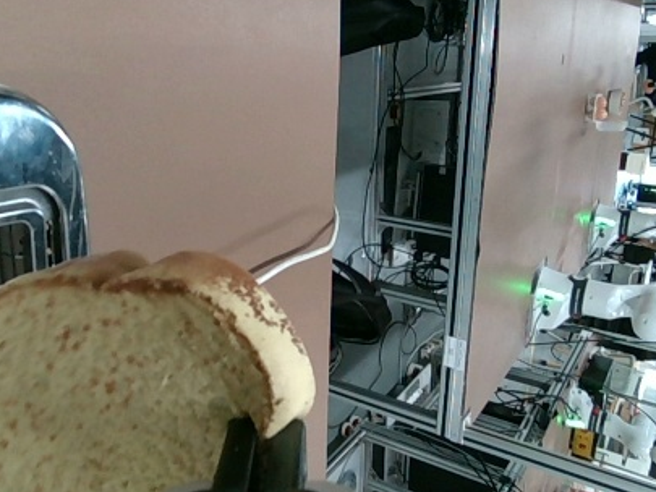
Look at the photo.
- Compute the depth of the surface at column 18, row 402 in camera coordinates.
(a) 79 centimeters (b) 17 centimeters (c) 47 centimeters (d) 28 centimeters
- (b)
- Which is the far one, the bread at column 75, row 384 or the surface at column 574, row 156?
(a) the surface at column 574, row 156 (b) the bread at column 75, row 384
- (a)
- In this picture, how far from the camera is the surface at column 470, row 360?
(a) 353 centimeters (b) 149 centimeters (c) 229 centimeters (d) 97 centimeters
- (b)
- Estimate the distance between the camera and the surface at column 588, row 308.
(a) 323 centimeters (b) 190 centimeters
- (b)
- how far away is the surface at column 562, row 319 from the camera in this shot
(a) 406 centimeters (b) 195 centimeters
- (b)
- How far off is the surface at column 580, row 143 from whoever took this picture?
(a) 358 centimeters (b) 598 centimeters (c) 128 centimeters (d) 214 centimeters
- (d)
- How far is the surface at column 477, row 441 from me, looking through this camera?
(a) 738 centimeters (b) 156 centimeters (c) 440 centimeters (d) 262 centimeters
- (b)
